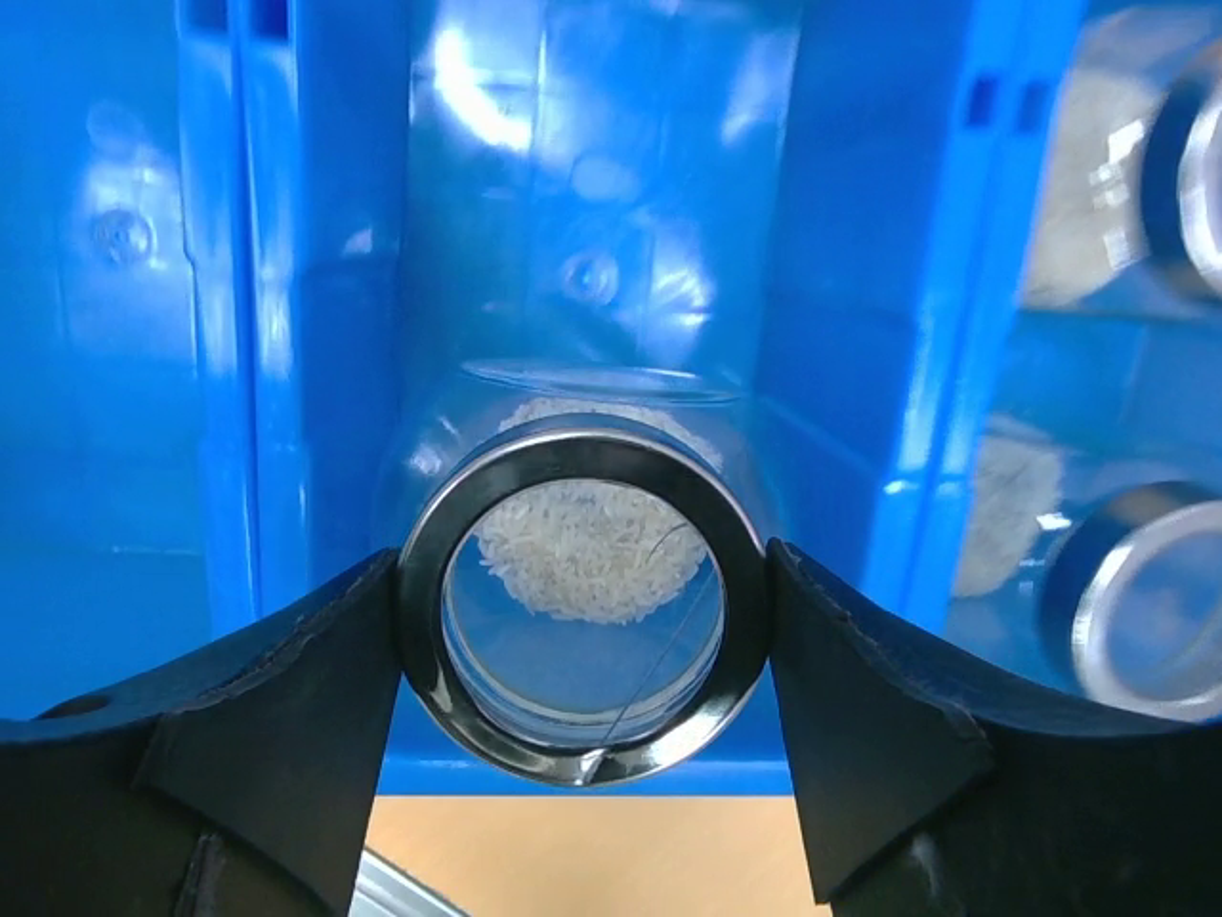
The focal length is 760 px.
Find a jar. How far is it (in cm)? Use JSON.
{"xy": [579, 516], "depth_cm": 14.3}
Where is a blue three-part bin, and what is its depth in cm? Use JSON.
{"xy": [884, 253], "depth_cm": 18.0}
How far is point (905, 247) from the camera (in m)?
0.171
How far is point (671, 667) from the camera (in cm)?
14.1
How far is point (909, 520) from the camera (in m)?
0.180
